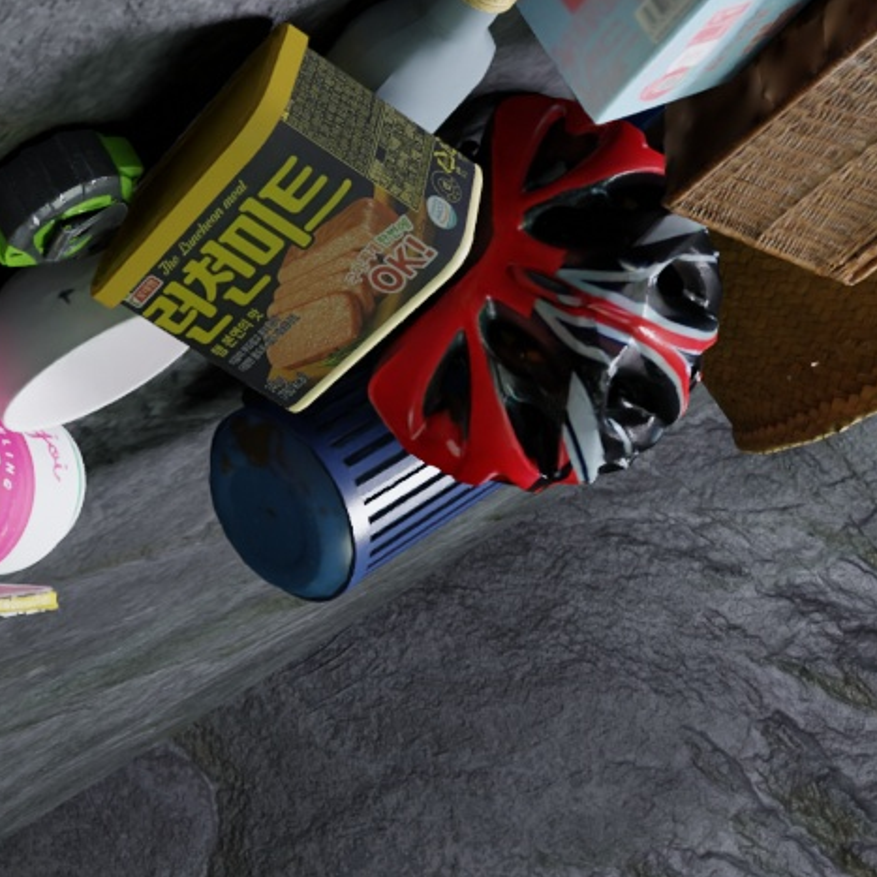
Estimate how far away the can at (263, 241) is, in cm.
69.2
